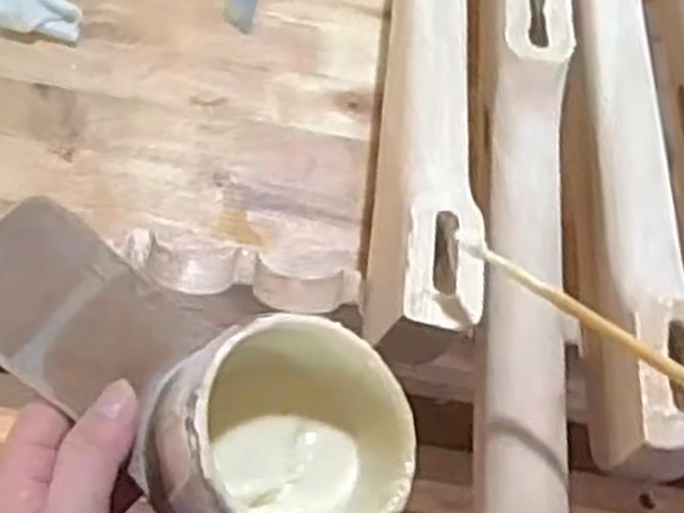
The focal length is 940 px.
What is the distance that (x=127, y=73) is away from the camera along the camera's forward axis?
1.719ft

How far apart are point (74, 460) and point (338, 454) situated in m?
0.095

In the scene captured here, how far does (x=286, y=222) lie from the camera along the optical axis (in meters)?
0.500

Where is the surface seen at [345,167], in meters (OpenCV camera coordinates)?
(0.001, -0.049, 0.522)

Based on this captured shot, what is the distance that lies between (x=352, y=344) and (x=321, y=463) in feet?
0.146

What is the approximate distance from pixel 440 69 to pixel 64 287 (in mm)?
215

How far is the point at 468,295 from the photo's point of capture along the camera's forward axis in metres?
0.385

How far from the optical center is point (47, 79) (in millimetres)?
513

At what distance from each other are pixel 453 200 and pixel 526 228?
0.164ft

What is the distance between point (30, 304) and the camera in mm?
335

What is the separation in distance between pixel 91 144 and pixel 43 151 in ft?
0.087

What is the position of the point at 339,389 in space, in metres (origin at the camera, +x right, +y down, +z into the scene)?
(-0.002, 0.047, 0.349)

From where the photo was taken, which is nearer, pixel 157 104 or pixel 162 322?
pixel 162 322

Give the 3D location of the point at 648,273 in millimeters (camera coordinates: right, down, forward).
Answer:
(125, 6, 419)

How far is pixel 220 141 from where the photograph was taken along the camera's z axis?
516mm

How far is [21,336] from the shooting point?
329 mm

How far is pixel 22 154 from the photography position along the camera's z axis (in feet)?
1.598

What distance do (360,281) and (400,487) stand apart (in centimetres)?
12.8

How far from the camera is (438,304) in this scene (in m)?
0.383
